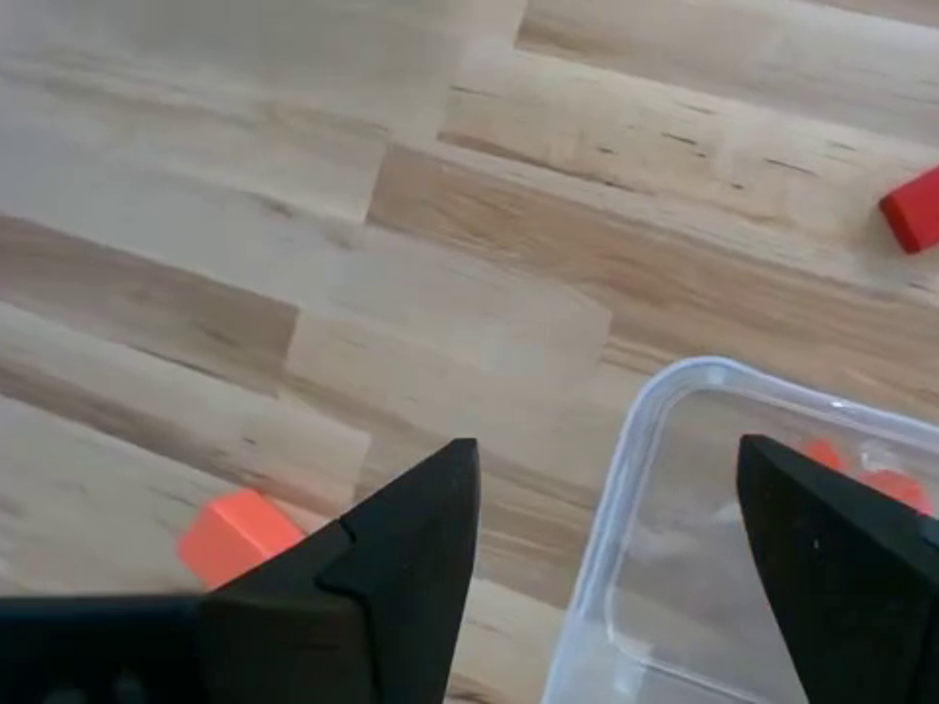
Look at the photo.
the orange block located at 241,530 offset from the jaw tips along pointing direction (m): 0.124
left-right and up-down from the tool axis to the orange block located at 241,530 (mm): left: 142 and down: 106
